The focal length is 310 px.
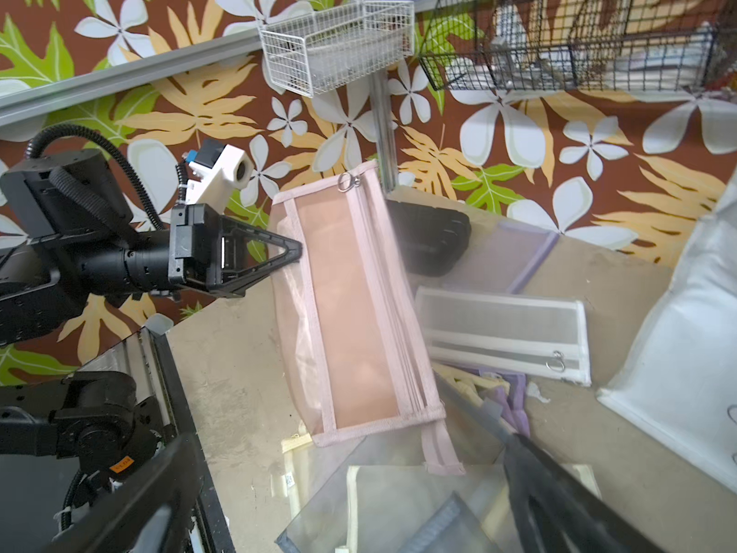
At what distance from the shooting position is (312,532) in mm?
330

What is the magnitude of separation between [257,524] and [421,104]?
0.795 metres

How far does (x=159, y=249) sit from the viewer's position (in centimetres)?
26.8

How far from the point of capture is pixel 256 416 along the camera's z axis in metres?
0.447

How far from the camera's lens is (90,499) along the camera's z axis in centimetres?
38.2

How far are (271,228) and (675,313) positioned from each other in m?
0.380

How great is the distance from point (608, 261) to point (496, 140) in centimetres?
29.3

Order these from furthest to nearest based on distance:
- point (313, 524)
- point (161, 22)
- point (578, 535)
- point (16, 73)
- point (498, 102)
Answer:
1. point (498, 102)
2. point (161, 22)
3. point (16, 73)
4. point (313, 524)
5. point (578, 535)

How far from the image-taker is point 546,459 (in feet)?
0.274

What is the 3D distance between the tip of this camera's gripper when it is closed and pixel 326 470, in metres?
0.333

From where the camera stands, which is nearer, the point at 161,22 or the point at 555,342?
the point at 555,342

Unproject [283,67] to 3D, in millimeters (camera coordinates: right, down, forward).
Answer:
(-158, -358, 559)

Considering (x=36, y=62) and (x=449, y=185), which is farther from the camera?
(x=449, y=185)

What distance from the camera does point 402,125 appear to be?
32.16 inches

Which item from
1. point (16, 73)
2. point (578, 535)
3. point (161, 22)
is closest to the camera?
point (578, 535)

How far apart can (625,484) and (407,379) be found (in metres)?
0.267

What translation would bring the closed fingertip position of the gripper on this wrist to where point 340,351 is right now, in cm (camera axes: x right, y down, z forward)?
(-1.9, 1.0, 16.9)

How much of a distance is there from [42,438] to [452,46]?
820 mm

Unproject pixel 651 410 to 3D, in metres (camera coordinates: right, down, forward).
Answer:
(0.297, 0.133, 0.348)

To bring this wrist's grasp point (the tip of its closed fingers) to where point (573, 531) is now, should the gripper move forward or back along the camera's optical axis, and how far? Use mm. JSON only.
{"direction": "back", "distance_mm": 25}

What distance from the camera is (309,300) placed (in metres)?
0.280

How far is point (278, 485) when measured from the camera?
1.230ft

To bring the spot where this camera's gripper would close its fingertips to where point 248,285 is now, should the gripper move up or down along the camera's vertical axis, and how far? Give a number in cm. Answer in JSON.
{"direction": "up", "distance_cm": 4.3}

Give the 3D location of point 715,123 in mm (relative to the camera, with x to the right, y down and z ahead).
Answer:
(442, -183, 426)

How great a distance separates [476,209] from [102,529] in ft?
2.527

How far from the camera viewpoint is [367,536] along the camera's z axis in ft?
1.021
